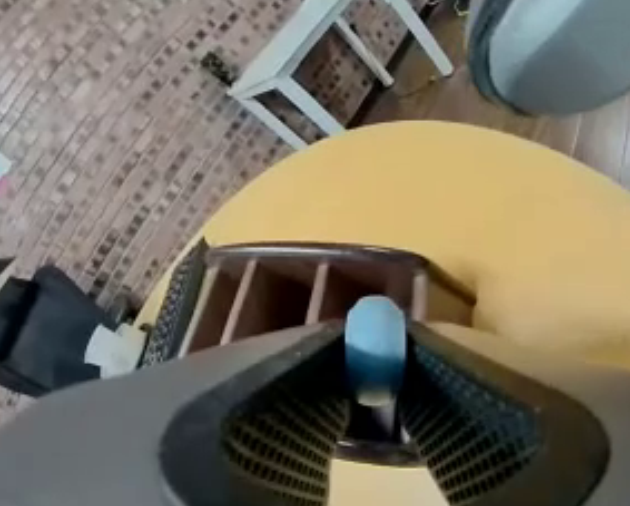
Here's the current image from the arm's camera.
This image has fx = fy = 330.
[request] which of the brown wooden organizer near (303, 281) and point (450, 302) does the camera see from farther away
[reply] The brown wooden organizer near (303, 281)
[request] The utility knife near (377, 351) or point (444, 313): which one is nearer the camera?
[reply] The utility knife near (377, 351)
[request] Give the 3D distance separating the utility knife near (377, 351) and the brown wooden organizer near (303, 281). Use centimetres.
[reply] 13.1 cm
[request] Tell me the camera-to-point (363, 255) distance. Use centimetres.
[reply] 18.9 cm
